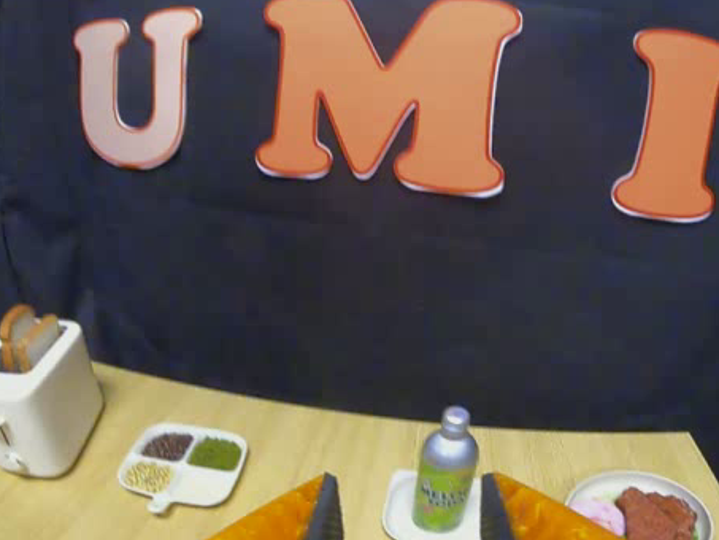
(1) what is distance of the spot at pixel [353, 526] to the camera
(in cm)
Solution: About 55.7 centimetres from the camera.
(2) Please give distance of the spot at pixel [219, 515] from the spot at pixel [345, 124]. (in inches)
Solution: Around 24.4 inches.
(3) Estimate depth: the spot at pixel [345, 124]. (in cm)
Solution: About 70.9 centimetres.
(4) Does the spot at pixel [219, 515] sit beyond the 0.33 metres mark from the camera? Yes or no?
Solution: yes
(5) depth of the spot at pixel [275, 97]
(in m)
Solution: It's 0.722 metres away.
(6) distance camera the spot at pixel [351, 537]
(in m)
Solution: Roughly 0.539 metres from the viewpoint.
